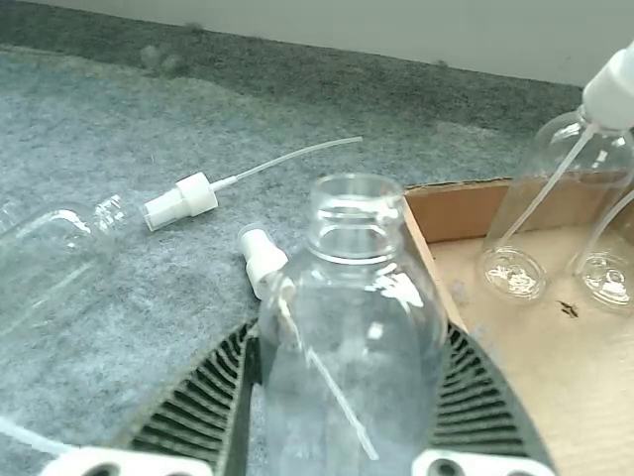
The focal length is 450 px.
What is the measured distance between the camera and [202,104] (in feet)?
1.169

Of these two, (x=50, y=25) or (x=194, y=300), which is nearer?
(x=194, y=300)

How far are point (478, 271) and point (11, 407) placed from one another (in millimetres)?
233

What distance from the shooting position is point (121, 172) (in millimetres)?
297

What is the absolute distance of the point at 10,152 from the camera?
1.004ft

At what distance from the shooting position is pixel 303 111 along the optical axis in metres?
0.356

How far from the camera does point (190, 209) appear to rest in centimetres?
26.1

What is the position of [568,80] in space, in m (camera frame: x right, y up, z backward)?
(0.213, 0.140, -0.400)

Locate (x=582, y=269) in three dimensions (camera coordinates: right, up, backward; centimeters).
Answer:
(14.3, -1.7, -25.3)

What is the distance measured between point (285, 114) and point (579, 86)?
265mm

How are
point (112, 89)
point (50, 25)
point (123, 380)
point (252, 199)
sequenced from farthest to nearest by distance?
point (50, 25) > point (112, 89) > point (252, 199) > point (123, 380)

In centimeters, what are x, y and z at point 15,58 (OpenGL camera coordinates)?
(-27.9, 16.0, -39.5)

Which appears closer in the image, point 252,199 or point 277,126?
point 252,199

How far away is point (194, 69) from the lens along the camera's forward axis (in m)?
0.394

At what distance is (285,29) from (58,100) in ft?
0.686

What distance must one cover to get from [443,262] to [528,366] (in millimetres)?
69

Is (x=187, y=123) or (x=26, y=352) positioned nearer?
(x=26, y=352)

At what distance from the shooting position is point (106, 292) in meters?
0.232

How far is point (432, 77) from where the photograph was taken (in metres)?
0.400

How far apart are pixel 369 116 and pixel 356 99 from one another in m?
0.026

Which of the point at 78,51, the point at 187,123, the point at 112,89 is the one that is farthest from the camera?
the point at 78,51

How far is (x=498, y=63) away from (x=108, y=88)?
337mm

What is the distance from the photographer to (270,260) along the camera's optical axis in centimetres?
22.6
